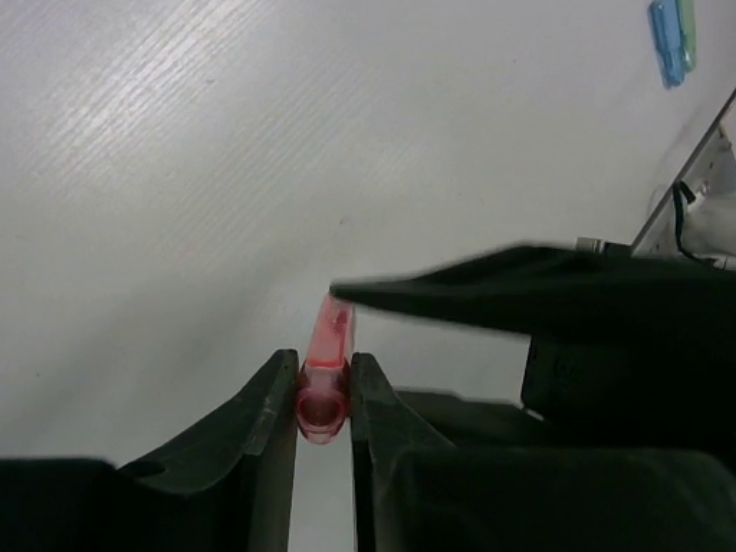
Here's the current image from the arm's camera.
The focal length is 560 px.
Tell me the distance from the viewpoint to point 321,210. about 38.1 centimeters
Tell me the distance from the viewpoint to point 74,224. about 29.9 centimeters
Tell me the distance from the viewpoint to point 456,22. about 42.1 centimeters
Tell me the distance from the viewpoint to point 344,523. about 42.8 centimeters
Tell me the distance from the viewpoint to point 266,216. about 36.0 centimeters
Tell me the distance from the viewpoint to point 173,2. about 31.2 centimeters
